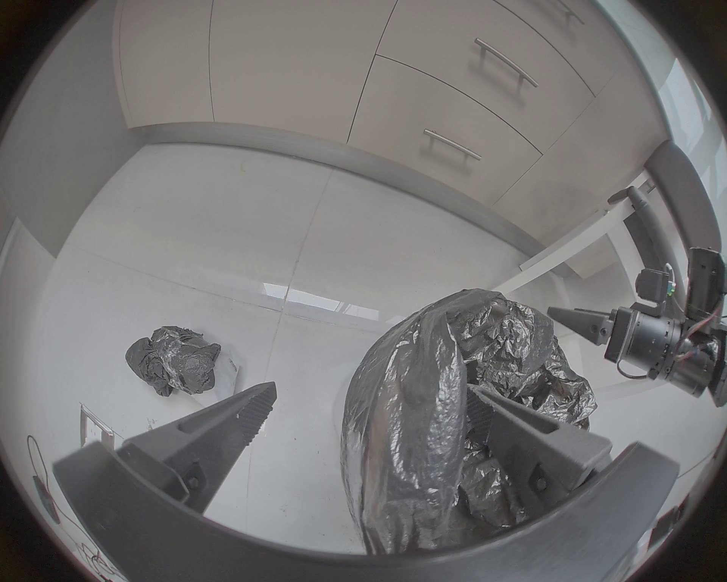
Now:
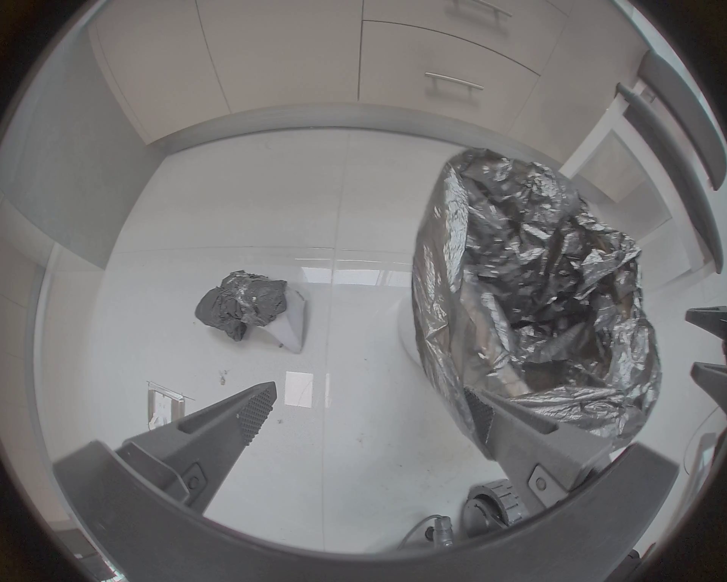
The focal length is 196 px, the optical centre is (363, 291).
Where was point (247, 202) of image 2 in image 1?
[202, 232]
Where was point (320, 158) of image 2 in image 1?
[291, 197]
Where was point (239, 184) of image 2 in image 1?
[199, 205]
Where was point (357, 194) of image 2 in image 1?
[319, 249]
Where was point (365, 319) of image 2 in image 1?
[300, 399]
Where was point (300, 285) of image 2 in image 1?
[237, 348]
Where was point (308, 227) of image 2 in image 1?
[258, 281]
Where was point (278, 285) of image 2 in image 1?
[209, 355]
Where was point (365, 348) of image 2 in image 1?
[296, 428]
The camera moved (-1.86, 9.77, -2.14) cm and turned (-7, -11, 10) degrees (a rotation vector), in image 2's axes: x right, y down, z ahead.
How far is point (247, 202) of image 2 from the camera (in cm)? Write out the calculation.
Same point in image 1: (202, 232)
Lens distortion: too large to triangulate
Depth by eye ≈ 40.3 cm
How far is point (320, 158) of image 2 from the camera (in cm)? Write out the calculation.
Same point in image 1: (291, 197)
Lens distortion: too large to triangulate
Depth by eye ≈ 45.7 cm
